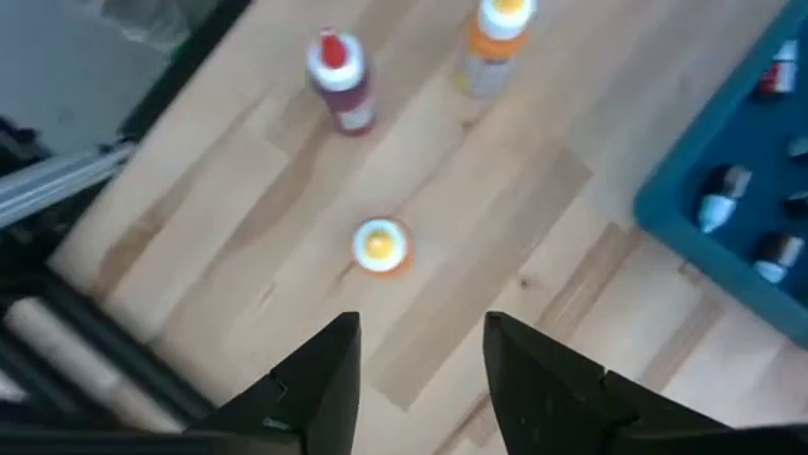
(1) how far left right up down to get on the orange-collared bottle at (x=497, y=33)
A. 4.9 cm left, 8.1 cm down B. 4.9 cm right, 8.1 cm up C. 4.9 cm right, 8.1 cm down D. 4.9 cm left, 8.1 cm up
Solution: B. 4.9 cm right, 8.1 cm up
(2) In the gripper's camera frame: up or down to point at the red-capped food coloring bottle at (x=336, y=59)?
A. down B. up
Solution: B. up
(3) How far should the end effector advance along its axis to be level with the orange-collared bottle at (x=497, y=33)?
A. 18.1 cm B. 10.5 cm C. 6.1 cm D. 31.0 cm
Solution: A. 18.1 cm
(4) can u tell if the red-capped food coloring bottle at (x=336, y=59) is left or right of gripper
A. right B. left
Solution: B. left
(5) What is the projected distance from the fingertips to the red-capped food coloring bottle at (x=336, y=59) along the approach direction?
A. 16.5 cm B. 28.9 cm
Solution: A. 16.5 cm
